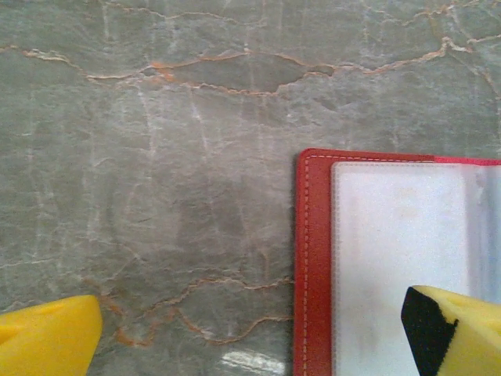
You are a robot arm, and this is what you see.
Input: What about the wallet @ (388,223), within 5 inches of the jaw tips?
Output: Yes
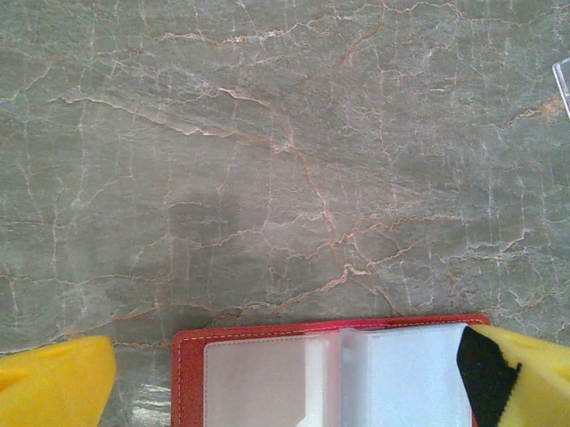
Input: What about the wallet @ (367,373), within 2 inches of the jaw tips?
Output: No
